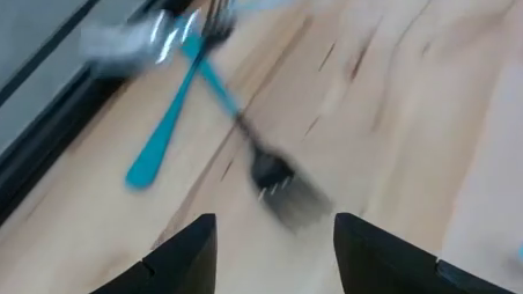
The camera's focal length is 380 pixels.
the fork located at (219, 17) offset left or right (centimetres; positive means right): -2.9
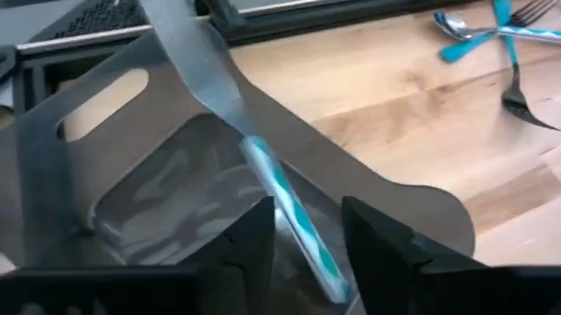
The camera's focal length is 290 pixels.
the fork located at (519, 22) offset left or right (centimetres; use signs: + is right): 26.4
